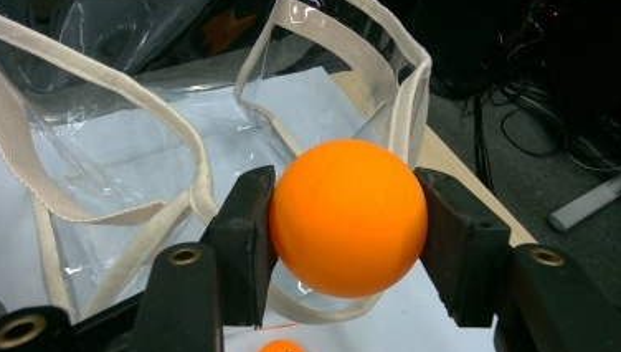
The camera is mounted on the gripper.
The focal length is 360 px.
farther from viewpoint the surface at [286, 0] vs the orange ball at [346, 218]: surface at [286, 0]
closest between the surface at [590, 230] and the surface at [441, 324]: surface at [441, 324]
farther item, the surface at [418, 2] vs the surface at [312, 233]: surface at [418, 2]
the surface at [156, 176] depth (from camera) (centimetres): 35.7
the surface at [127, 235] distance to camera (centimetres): 31.7
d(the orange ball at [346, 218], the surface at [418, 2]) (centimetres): 143.7
